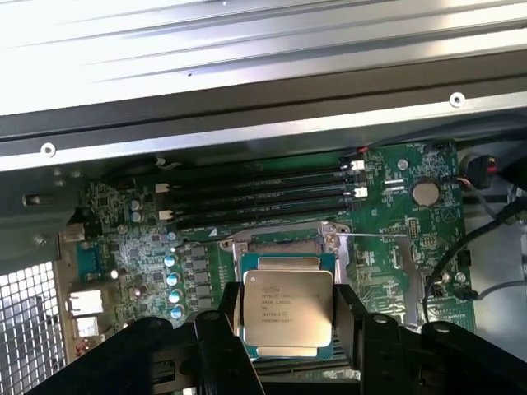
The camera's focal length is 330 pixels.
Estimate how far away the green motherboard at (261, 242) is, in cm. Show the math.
Physical size ≈ 30.8 cm
Endpoints: (78, 252), (463, 232)
Size in pixels = √((463 − 78)² + (252 − 232)²) = 386 px
Distance = focal length × physical size / size in pixels = 330 × 30.8 / 386 = 26.3 cm
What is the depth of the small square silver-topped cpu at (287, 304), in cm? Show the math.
Physical size ≈ 3.2 cm
Endpoints: (287, 346), (288, 270)
Size in pixels = √((288 − 287)² + (346 − 270)²) = 76 px
Distance = focal length × physical size / size in pixels = 330 × 3.2 / 76 = 13.9 cm
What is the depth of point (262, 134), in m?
0.11
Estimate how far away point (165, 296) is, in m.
0.26
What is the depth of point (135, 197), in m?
0.26
